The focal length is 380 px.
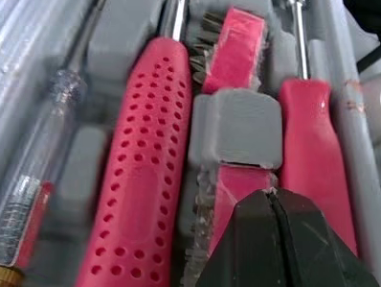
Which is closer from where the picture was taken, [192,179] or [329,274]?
[329,274]

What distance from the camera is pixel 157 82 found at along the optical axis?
0.121m

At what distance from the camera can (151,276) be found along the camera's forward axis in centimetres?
9.1

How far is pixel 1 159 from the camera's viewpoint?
0.330 ft

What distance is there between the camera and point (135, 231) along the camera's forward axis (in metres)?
0.092

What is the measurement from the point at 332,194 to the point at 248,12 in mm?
86

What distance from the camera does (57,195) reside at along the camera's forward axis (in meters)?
0.102

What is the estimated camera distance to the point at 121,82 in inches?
5.12

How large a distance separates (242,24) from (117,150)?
0.250ft

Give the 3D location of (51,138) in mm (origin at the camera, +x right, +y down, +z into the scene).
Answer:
(-38, -1, 110)

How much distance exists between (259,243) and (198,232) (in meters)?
0.037

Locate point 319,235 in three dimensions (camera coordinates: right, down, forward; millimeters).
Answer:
(24, 17, 67)

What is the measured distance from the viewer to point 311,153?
0.117 metres

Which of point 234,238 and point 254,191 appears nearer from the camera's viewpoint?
point 234,238

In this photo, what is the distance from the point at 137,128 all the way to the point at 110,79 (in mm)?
27

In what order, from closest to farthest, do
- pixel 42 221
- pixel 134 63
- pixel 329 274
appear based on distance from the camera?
pixel 329 274 → pixel 42 221 → pixel 134 63

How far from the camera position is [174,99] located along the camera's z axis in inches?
4.73

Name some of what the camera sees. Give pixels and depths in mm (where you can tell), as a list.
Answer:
- red-handled screwdriver (316, 159): 116 mm
- open grey tool case (13, 31): 124 mm
- hammer (143, 192): 98 mm
- clear-handled screwdriver (28, 207)
